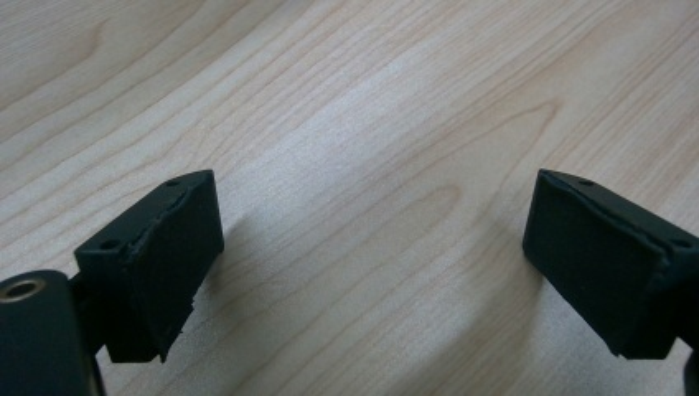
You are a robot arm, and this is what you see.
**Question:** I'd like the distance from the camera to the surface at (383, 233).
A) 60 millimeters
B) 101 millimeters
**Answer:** B) 101 millimeters

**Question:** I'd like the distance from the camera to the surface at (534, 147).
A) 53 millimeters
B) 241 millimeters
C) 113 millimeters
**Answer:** C) 113 millimeters

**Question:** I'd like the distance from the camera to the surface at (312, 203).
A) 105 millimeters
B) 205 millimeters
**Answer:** A) 105 millimeters

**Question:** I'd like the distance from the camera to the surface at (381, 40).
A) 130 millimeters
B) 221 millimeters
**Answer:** A) 130 millimeters

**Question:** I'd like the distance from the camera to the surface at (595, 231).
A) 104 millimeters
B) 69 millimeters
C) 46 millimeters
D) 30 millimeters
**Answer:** B) 69 millimeters

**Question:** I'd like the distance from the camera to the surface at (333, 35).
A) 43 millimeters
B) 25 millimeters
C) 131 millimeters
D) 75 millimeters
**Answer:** C) 131 millimeters

